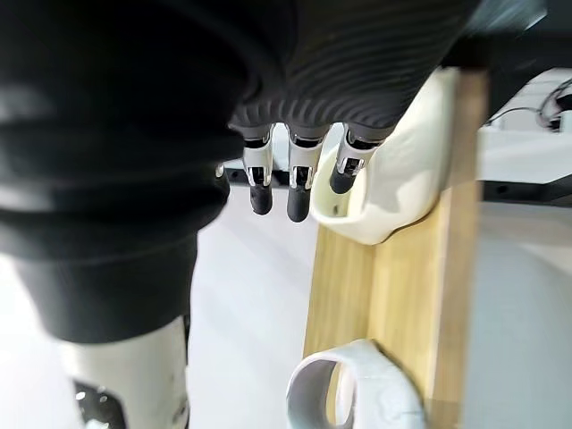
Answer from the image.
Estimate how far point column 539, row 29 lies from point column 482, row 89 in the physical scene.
around 3.9 centimeters
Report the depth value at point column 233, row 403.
around 42.3 centimeters
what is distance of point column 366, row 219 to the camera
around 21.3 centimeters
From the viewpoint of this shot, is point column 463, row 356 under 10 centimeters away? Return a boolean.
false
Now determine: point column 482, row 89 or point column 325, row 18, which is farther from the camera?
point column 482, row 89
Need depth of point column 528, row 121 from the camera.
around 25.7 centimeters
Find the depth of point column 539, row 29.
around 14.2 centimeters
